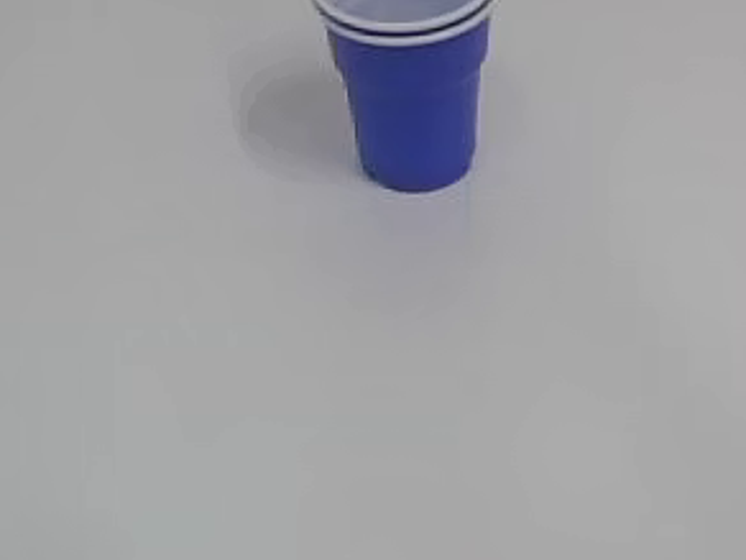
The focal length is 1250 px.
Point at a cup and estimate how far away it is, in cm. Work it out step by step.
Position in the image: (407, 57)
Opposite edges: (333, 57), (486, 57)
Size in pixels = 486 - 333 = 153 px
Actual size ~ 6.0 cm
Depth = focal length * actual size / size in pixels = 1250 * 6.0 / 153 = 49.0 cm
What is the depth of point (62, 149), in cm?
55.2
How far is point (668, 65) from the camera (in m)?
0.576
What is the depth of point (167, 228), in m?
0.518
